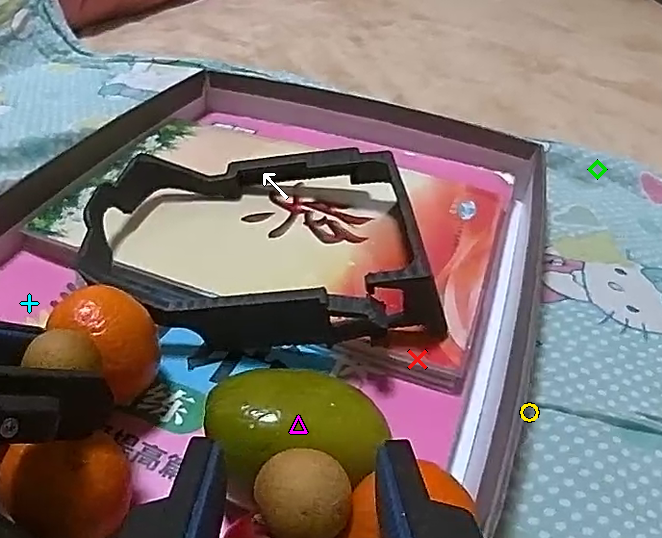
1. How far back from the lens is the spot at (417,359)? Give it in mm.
209
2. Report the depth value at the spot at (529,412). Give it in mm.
205
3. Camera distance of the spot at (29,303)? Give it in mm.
224
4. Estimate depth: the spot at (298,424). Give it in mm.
149
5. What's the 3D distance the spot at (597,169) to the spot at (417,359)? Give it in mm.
235
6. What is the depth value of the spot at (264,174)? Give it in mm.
284
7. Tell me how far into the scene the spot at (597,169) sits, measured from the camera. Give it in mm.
364
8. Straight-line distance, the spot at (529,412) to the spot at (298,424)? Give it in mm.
99
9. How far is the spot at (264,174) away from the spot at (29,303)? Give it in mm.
125
